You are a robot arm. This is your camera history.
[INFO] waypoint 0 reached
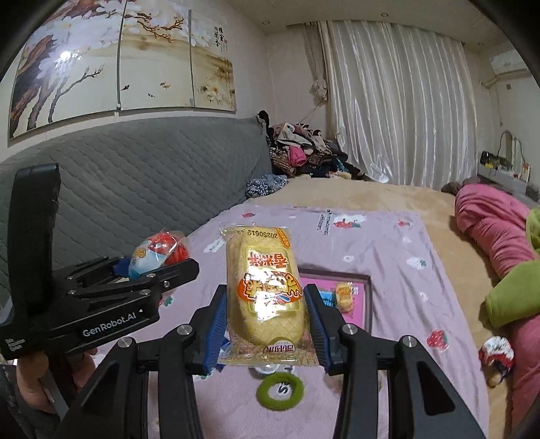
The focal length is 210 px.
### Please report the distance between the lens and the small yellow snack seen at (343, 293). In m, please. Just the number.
0.461

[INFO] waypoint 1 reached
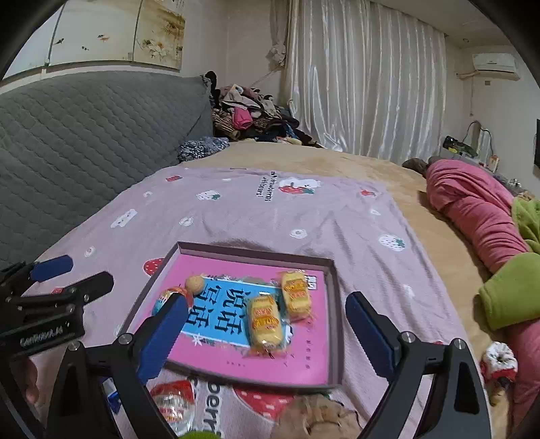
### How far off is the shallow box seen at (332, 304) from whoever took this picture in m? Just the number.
0.303

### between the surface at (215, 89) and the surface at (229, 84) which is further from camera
surface at (229, 84)

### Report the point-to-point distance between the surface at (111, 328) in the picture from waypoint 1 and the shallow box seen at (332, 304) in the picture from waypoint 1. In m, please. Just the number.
0.363

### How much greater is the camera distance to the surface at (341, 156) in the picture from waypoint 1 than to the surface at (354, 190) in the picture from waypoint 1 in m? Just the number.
0.521

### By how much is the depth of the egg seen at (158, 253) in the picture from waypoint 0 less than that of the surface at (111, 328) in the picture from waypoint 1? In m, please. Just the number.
0.090

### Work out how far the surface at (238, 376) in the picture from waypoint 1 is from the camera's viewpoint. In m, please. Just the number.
0.216

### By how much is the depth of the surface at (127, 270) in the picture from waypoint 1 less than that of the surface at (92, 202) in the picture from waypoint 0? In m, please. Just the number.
0.182

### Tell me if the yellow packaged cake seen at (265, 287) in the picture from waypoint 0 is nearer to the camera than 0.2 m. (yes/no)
yes

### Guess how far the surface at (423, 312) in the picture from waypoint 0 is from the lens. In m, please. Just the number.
0.371

